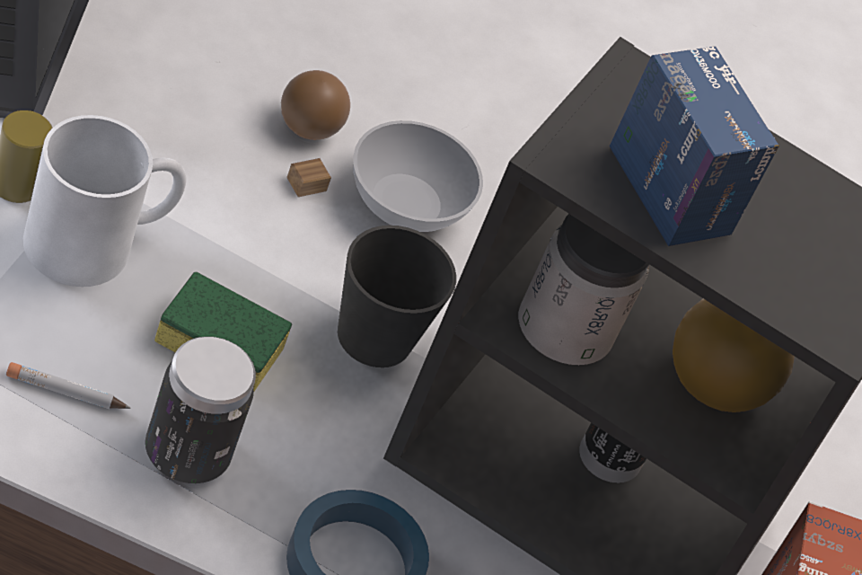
Input: camera-to-point at (655, 38) minus camera-to-sponge at (224, 322)?
Output: roughly 0.38 m
Input: Please verify whether the lens is less than 3 m from the box at (692, 145).
Output: yep
Input: What is the true 3D distance from the bowl at (416, 175) to the mug at (87, 222)?
Output: roughly 0.33 m
Input: Depth estimate for the bowl at (416, 175), please.
Output: roughly 2.10 m
Input: From the camera's point of view, is the mug at (87, 222) more than 4 m away?
Output: nope
Input: How much is the distance from the sponge at (224, 322) to the box at (692, 145)?
Output: roughly 0.45 m
Input: Of the two, the point at (177, 400) and the point at (70, 569), which one is farther back?
Output: the point at (70, 569)
